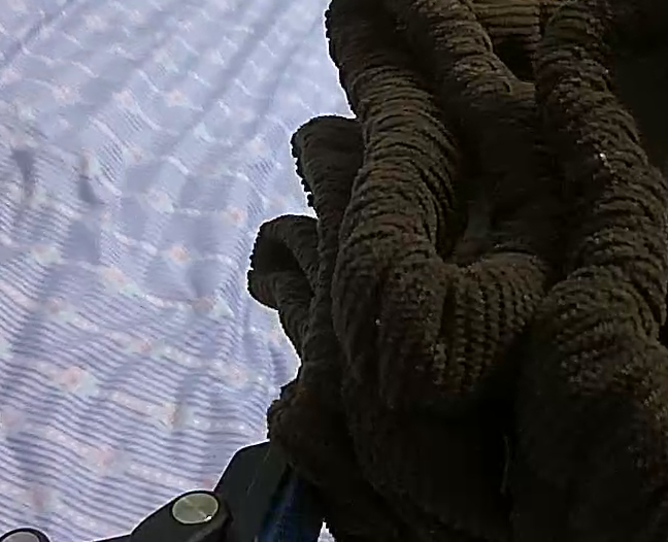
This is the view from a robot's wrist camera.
Distance (the bed located at (94, 101), the spot at (640, 294)) ... 704 mm.
greater camera distance (the bed located at (94, 101), the spot at (48, 243)) ... The bed located at (94, 101).
further back: the spot at (160, 263) or the pants located at (568, 307) ... The spot at (160, 263).
depth of the spot at (478, 128) ... 84 mm.
the spot at (640, 294) distance from lens ... 64 mm.
